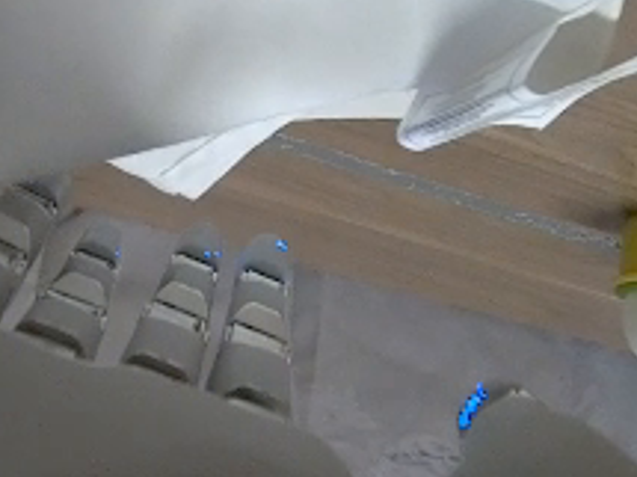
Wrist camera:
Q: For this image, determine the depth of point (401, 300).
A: 69.0 centimetres or so.
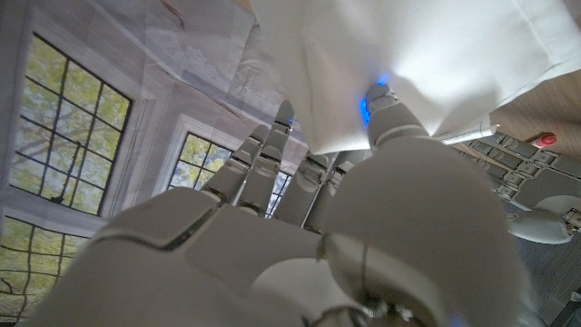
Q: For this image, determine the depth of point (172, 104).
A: 45.2 centimetres or so.
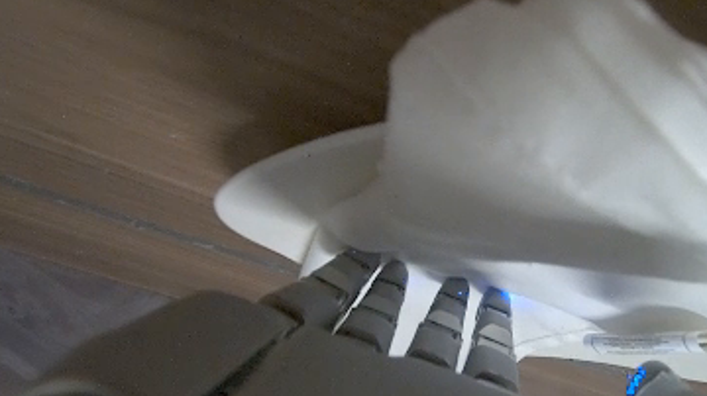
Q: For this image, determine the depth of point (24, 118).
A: 24.3 centimetres or so.
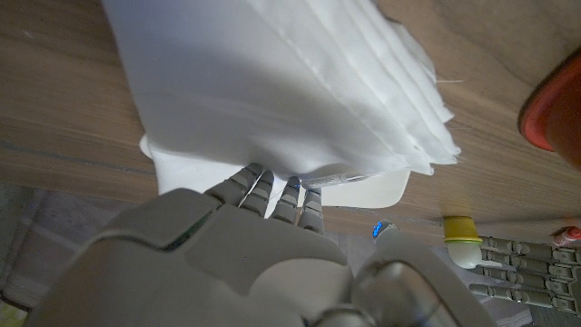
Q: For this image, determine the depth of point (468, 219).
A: 34.6 centimetres or so.
